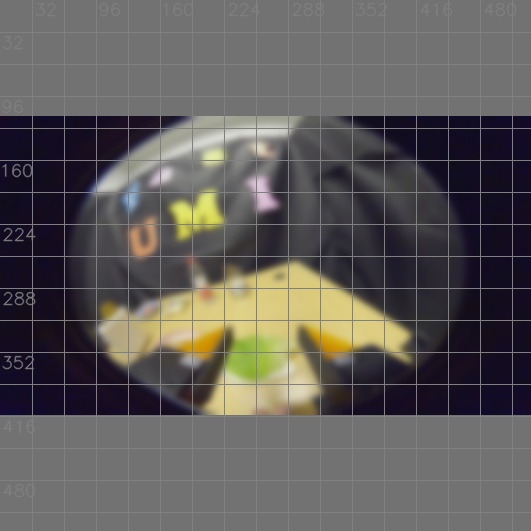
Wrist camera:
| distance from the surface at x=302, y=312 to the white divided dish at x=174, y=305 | 59cm |
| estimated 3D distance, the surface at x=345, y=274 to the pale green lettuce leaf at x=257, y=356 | 89cm |
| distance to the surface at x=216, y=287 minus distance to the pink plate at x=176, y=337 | 41cm |
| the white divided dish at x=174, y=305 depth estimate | 52cm |
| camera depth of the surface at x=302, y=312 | 35cm |
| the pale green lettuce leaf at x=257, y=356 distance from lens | 19cm |
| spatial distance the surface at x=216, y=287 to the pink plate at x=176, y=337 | 42cm |
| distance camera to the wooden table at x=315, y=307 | 35cm |
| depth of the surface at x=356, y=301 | 32cm |
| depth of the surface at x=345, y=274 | 86cm |
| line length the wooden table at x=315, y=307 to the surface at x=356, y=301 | 13cm |
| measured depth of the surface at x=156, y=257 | 72cm |
